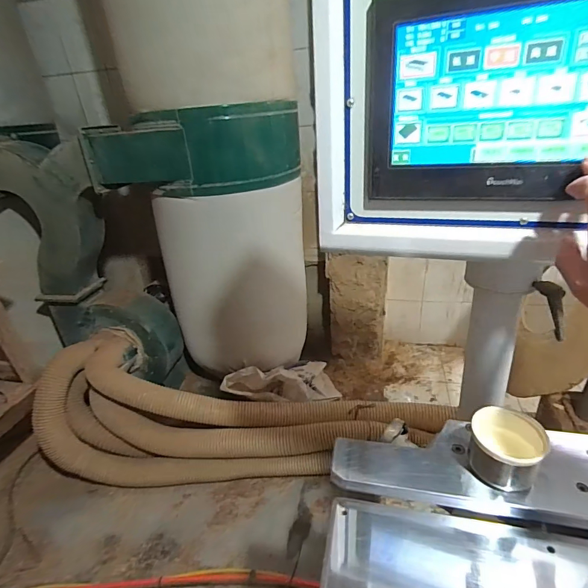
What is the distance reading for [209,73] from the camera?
1.227 meters

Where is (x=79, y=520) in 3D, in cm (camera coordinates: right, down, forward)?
(-76.5, 80.8, 135.1)

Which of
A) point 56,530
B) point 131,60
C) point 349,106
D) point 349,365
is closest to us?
point 349,106

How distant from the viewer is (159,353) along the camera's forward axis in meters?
1.690

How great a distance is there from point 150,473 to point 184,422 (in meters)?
0.228

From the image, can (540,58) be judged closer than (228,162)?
Yes

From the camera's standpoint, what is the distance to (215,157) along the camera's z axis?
129.1 cm

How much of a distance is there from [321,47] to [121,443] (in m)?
1.536

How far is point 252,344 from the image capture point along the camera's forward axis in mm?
1578

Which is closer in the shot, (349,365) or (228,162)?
(228,162)

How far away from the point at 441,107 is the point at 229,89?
3.542 ft

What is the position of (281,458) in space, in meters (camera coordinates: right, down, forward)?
(-0.048, 0.642, 1.474)

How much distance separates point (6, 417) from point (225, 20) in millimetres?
1455

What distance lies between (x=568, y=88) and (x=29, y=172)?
161.6cm

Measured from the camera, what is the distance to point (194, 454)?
1.475m

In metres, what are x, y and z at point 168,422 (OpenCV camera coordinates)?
(-0.492, 0.504, 1.488)

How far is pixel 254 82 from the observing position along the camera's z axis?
1.267 metres

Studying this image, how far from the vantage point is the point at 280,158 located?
140.3 cm

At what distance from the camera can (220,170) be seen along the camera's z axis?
131.4cm

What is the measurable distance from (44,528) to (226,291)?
3.429 feet

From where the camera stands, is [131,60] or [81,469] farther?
[81,469]

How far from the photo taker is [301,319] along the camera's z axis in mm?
1788

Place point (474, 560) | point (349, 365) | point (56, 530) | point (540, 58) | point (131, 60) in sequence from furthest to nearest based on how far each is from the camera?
point (349, 365) > point (56, 530) > point (131, 60) > point (474, 560) > point (540, 58)
